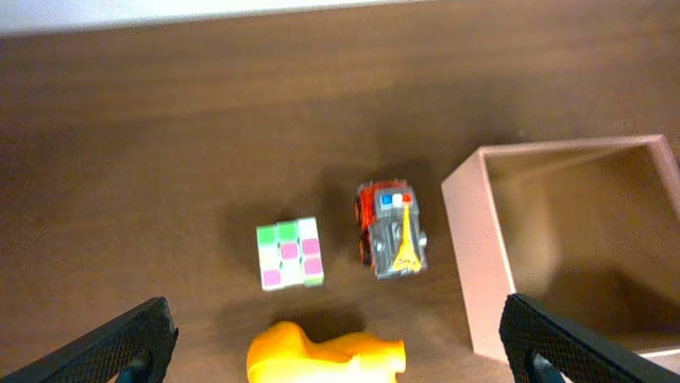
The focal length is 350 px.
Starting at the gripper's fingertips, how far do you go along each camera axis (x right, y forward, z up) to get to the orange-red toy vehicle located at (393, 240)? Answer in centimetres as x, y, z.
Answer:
[4.9, 22.3, -1.1]
